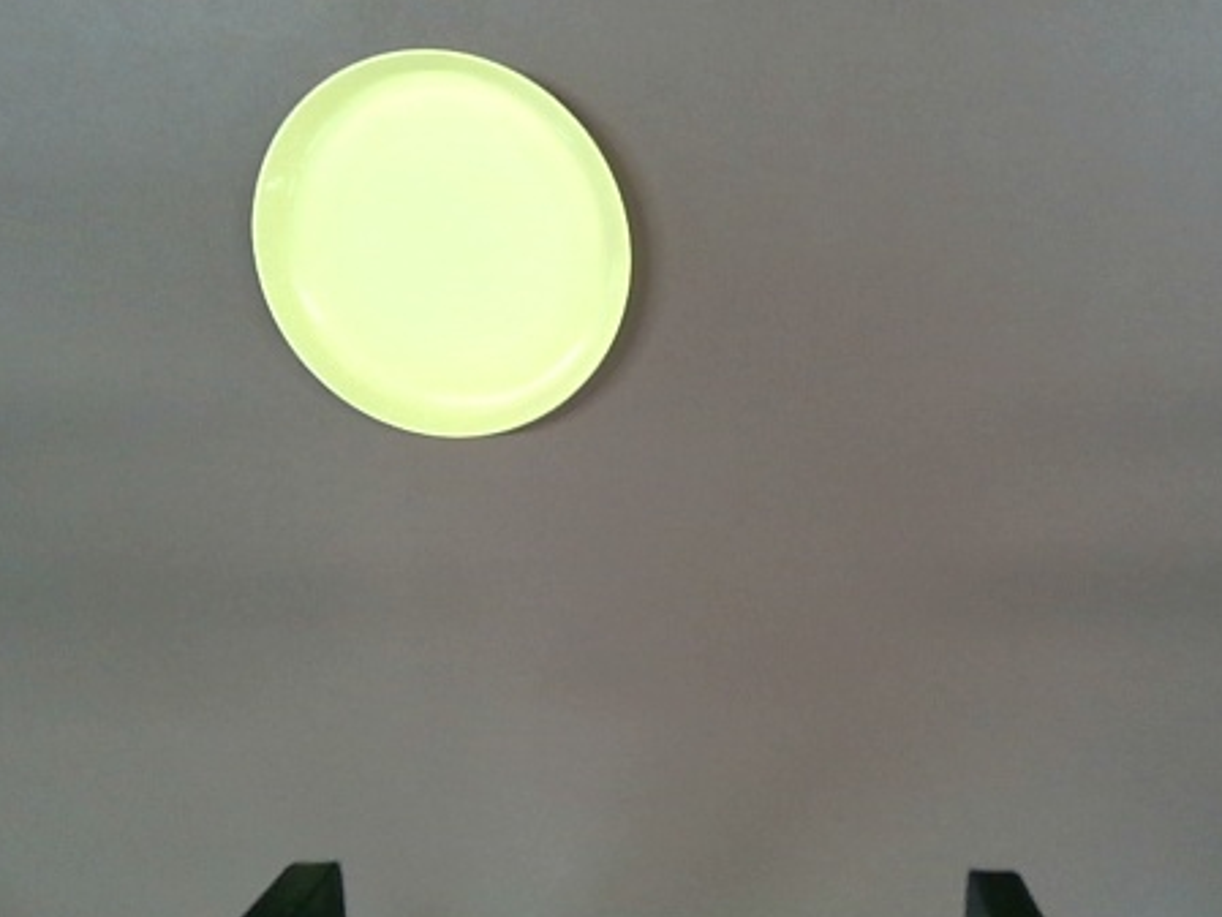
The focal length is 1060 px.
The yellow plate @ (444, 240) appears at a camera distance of 21 in.
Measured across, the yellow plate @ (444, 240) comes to 7 in.
